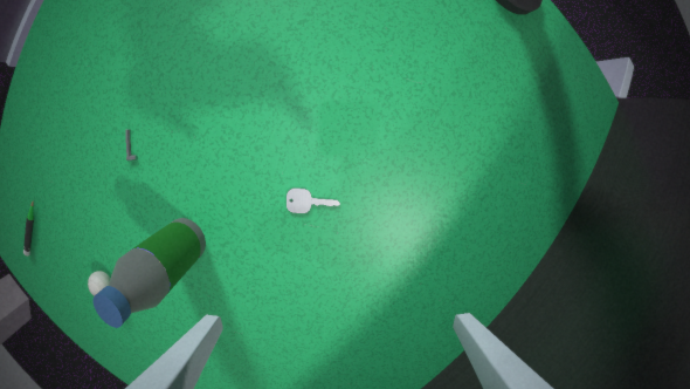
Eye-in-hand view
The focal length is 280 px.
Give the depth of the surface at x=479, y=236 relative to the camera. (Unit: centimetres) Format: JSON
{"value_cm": 30.9}
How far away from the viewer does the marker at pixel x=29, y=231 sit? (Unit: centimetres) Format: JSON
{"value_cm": 24.0}
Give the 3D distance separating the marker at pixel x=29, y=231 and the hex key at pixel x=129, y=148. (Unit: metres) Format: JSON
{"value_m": 0.314}
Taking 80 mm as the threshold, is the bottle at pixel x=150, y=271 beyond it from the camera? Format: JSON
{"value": true}
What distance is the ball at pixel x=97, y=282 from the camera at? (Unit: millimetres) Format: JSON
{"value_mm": 251}
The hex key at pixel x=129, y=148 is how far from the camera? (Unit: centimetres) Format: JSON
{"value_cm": 24.7}
